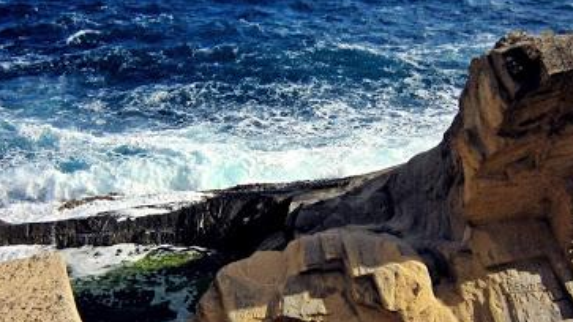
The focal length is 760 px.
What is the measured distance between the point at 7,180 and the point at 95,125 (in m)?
2.25

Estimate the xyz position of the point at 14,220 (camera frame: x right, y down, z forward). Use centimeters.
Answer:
(-354, 78, 1003)

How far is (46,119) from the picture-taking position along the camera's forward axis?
43.9 feet

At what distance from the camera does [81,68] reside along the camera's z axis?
50.0 feet

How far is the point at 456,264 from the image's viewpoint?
19.9 feet

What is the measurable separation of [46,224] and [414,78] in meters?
8.40

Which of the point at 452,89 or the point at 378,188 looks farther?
the point at 452,89

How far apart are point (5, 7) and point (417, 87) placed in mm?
9771

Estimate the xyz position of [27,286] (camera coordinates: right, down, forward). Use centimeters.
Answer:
(-158, 77, 467)

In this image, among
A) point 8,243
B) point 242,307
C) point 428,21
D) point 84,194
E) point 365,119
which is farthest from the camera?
point 428,21

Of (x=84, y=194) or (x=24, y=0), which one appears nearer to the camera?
(x=84, y=194)

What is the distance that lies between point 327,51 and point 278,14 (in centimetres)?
247

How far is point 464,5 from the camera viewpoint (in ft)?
62.0

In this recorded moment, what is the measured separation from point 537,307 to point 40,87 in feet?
36.6

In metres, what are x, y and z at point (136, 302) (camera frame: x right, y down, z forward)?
(-1.58, 1.49, 8.00)

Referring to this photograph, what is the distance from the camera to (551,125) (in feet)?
18.2

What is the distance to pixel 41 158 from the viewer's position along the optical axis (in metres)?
12.1

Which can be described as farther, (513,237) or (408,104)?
(408,104)

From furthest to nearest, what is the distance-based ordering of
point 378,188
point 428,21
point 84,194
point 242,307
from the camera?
1. point 428,21
2. point 84,194
3. point 378,188
4. point 242,307

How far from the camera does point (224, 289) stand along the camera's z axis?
19.7ft

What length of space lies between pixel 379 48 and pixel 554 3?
18.1ft

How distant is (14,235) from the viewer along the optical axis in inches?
355

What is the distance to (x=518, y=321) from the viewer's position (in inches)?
227
